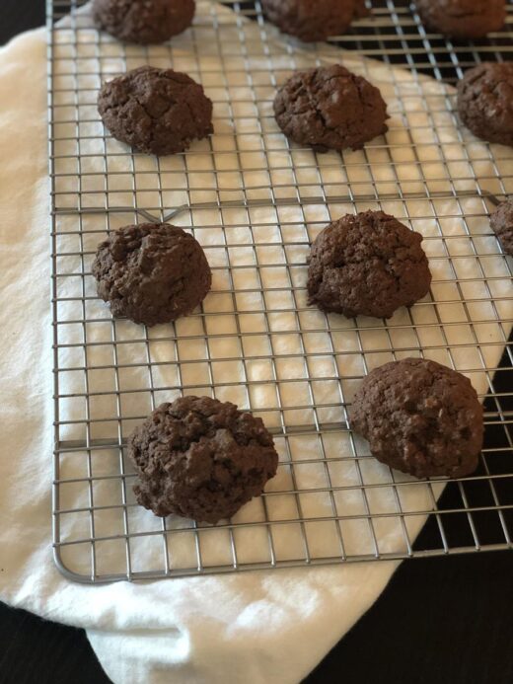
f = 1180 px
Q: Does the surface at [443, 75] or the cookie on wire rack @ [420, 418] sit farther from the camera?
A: In this photo, of the surface at [443, 75] and the cookie on wire rack @ [420, 418], the more distant one is the surface at [443, 75].
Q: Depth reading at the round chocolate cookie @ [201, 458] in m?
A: Relative to the camera, the round chocolate cookie @ [201, 458] sits at a depth of 0.491 m.
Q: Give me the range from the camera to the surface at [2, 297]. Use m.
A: The surface at [2, 297] has a depth from the camera of 0.559 m.
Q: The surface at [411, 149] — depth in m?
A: The distance from the camera to the surface at [411, 149] comes out to 0.628 m.
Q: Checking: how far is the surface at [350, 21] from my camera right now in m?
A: Looking through the camera, the surface at [350, 21] is about 0.671 m away.
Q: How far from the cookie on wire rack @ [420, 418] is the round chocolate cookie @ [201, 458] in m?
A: The segment joining the round chocolate cookie @ [201, 458] and the cookie on wire rack @ [420, 418] has a length of 0.096 m.
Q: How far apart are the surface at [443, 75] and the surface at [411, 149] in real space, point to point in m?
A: Taking depth into account, the surface at [443, 75] and the surface at [411, 149] are 0.073 m apart.
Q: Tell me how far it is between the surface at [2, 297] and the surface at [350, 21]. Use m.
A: The real-world distance between the surface at [2, 297] and the surface at [350, 21] is approximately 0.262 m.
